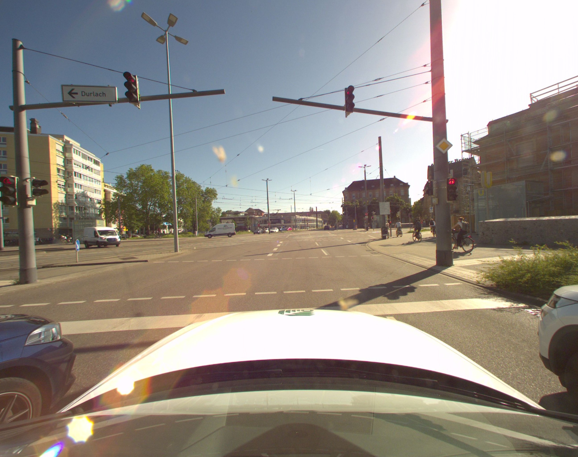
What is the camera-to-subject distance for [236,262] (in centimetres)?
1016

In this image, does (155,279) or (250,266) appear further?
(250,266)

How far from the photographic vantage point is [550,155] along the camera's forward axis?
21.4 metres

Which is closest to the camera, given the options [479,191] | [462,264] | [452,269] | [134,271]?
[452,269]

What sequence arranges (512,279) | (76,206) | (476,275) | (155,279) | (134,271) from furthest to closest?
(76,206) → (134,271) → (155,279) → (476,275) → (512,279)

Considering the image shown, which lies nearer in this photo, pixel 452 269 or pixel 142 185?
pixel 452 269

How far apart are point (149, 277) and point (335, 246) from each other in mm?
13108

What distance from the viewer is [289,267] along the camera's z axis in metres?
8.46

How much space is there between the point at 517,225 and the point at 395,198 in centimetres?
6803

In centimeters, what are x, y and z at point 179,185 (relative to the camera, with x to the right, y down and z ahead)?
(-3412, -1236, 6483)

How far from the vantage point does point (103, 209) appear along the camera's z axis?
52.9 m

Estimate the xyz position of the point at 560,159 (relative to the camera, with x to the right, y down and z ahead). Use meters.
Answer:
(26.03, -6.48, 21.06)

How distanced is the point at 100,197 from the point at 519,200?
85278mm

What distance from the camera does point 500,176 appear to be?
81.5 feet

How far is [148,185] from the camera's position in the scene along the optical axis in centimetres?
5314

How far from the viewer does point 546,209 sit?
19.3 meters

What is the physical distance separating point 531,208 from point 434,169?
16111 mm

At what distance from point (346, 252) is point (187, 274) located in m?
8.97

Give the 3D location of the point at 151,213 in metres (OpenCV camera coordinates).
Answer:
(-43.47, -4.19, 66.19)

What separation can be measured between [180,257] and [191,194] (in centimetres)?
5931

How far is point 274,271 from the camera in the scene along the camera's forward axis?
7.70 m

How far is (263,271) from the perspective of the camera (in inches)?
302
